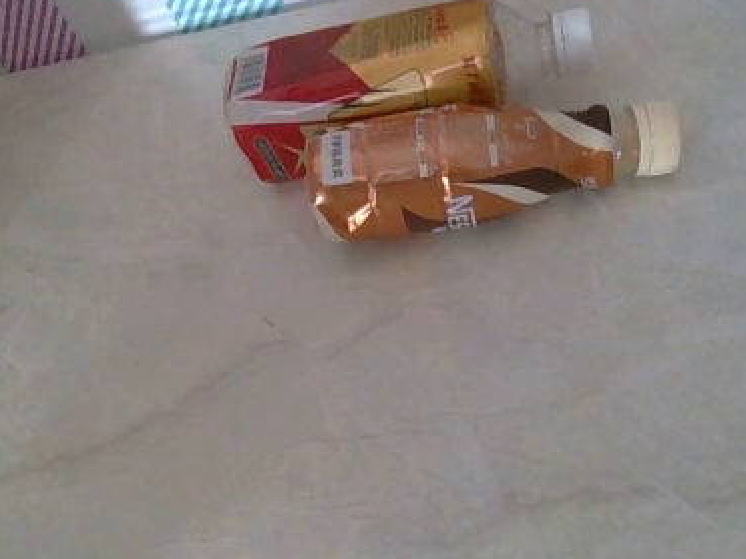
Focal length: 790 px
Suppose the white cap at (x=656, y=117) is dragged straight away from the bottle at (x=425, y=171). Which way does it move in the camera's view, right or left? -> right
Viewing this photo upside down, on which side of the bottle at (x=425, y=171) does the white cap at (x=656, y=117) appear: right or left? -> left
